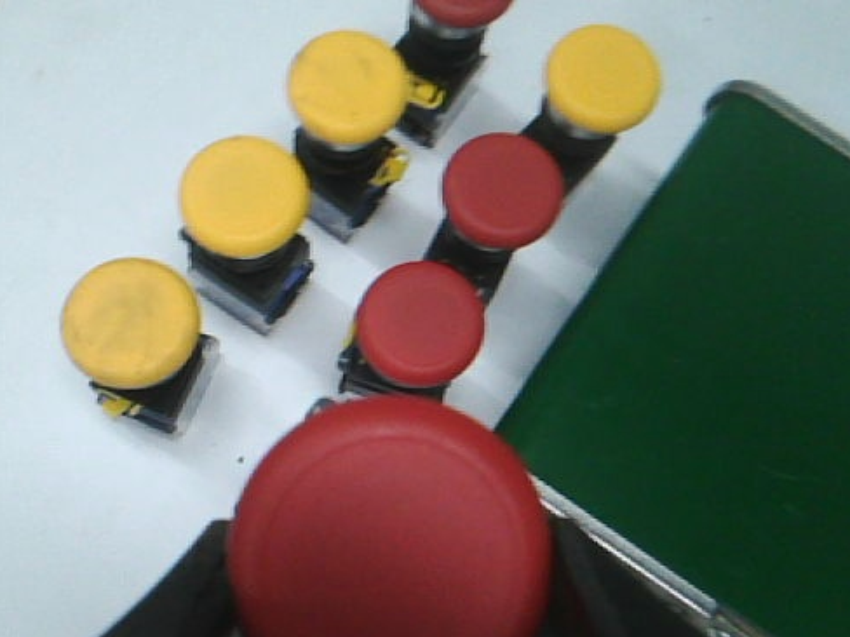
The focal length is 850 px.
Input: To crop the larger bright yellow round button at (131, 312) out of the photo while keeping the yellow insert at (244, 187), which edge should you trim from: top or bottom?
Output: bottom
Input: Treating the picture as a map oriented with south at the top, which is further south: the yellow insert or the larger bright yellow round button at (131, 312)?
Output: the yellow insert
